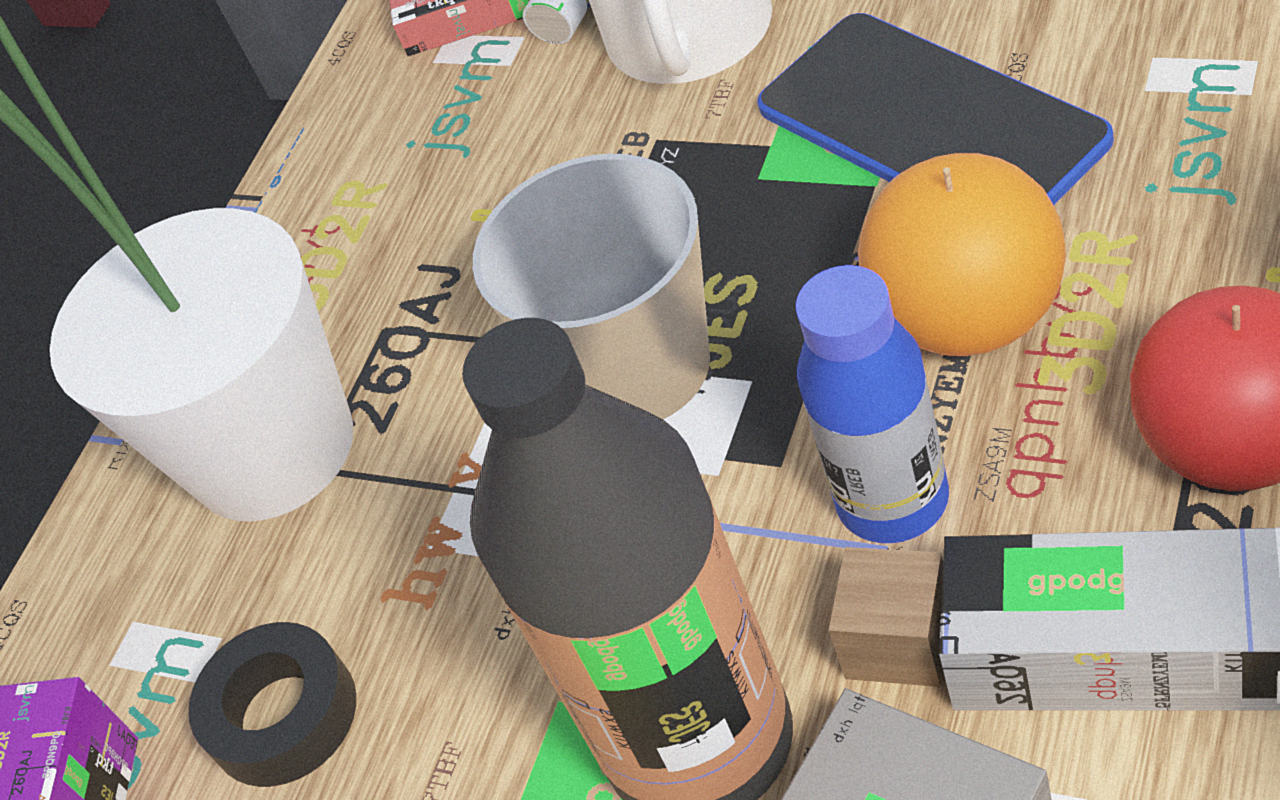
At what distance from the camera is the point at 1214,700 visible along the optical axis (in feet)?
1.93

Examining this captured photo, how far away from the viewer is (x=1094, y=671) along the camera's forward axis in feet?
1.92

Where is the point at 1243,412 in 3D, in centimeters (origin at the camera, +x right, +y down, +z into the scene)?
(19.6, 0.4, 59.7)

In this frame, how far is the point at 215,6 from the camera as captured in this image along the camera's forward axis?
247.9 centimetres

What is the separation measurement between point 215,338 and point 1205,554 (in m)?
0.36

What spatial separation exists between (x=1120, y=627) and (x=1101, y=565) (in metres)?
0.02

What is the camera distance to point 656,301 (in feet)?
2.18

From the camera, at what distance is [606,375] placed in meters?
0.69

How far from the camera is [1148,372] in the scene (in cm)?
61.9

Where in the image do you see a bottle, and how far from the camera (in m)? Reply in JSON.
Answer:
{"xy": [869, 408], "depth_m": 0.605}

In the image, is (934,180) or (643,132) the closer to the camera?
(934,180)

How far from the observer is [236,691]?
0.68 meters

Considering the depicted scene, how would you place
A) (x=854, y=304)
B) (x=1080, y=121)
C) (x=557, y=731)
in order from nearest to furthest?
(x=854, y=304) → (x=557, y=731) → (x=1080, y=121)

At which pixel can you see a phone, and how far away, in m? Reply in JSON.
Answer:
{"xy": [927, 108], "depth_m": 0.785}

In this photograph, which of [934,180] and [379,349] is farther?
[379,349]

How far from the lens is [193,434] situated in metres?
0.68

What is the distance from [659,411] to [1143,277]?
194mm

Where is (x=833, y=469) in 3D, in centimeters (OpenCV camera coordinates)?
(6.7, 2.4, 64.1)

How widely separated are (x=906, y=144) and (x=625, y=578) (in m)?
0.33
